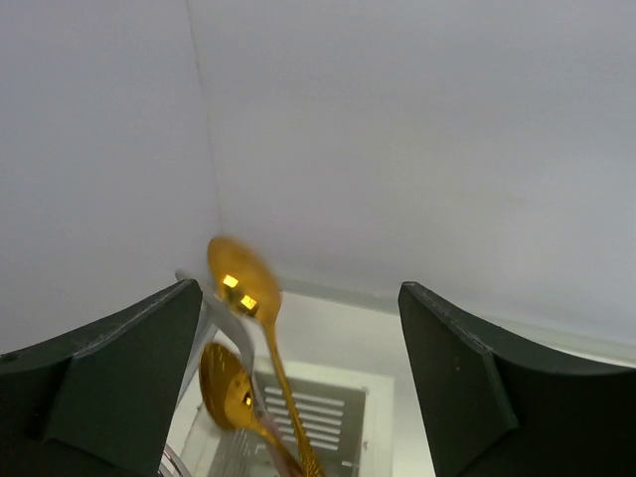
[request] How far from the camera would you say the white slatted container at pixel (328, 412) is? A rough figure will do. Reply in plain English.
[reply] Its depth is about 240mm.
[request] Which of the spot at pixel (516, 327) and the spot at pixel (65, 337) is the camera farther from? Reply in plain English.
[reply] The spot at pixel (516, 327), it's more distant.
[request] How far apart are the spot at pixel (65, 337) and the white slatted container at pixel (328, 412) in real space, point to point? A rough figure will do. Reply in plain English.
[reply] They're about 184mm apart.
